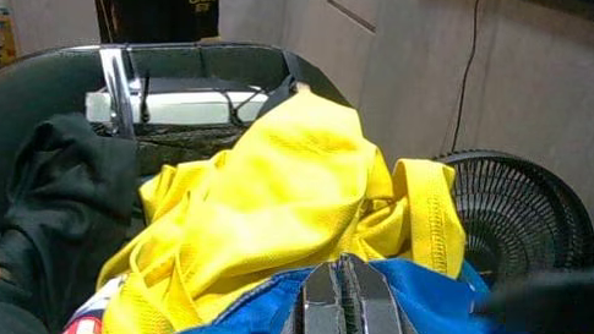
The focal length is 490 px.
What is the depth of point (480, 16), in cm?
84.0
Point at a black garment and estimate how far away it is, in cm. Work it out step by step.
Position in the image: (130, 12)
Edge pixels: (96, 0), (217, 0)
Apparent size = 217 − 96 = 121 px
Actual size ≈ 26.5 cm
Depth = focal length × actual size / apparent size = 490 × 26.5 / 121 = 107.3 cm
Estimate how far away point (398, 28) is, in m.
1.077
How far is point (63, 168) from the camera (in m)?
0.328
